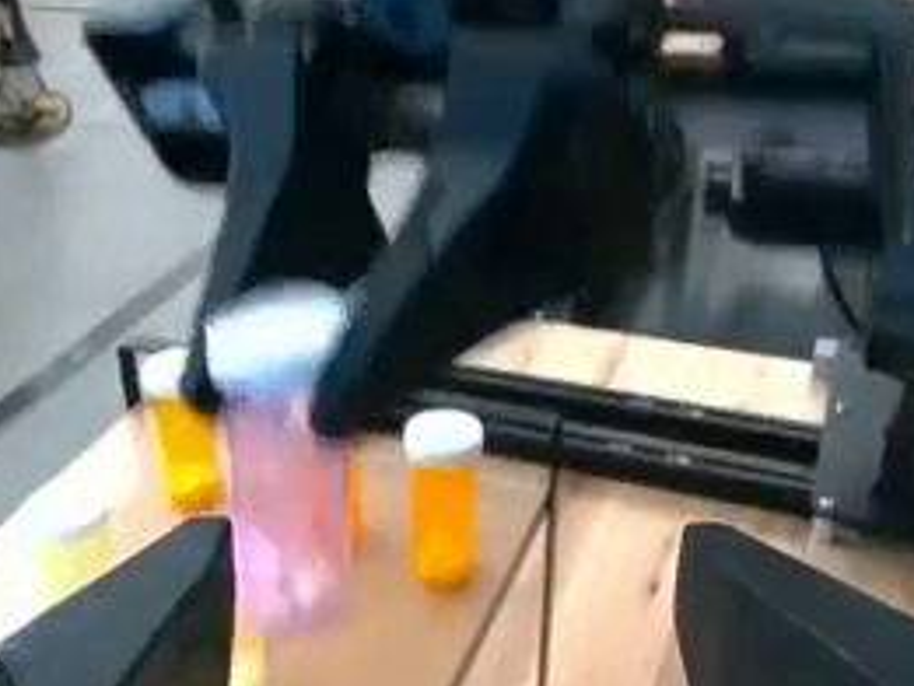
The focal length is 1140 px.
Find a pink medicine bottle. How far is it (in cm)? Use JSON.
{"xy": [271, 334], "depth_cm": 18.7}
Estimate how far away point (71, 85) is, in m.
4.407
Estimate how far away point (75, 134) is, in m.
3.939
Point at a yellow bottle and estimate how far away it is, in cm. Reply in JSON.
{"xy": [442, 439], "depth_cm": 38.3}
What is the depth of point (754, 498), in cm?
67.4
